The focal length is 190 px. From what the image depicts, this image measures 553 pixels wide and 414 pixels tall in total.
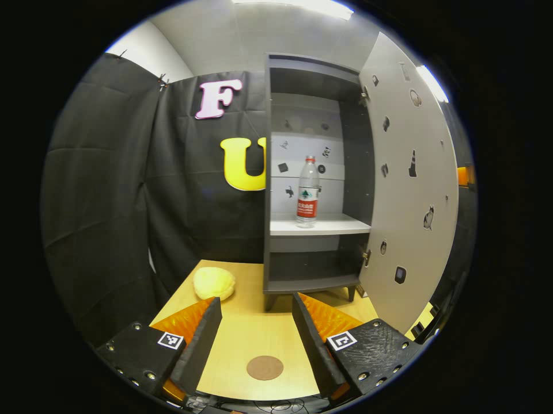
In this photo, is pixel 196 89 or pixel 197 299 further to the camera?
pixel 196 89

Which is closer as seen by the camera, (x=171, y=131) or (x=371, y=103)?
(x=371, y=103)

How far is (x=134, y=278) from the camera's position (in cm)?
80.2

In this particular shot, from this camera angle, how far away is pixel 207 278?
1.858ft

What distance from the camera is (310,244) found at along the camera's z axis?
2.536 feet

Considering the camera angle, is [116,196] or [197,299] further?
[116,196]

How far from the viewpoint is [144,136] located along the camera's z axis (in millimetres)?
878

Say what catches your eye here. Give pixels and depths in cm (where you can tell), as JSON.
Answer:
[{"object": "water bottle", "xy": [308, 192]}, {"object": "round brown coaster", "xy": [264, 368]}, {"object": "wooden table", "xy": [245, 333], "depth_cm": 41.9}]

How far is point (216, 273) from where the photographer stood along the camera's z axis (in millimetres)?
596

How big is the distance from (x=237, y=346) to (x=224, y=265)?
0.600 metres

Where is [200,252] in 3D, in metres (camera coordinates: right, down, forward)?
(-0.440, 0.305, 0.972)

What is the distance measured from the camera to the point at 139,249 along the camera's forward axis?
0.884 metres

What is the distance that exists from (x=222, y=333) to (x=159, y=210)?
884mm

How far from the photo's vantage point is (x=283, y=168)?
73.1 cm

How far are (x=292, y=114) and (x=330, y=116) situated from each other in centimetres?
17.2

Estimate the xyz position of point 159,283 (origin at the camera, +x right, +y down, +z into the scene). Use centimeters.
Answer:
(-82.7, 63.5, 101.1)

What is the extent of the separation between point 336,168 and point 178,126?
91.5cm

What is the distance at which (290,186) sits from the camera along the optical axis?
74.2 centimetres
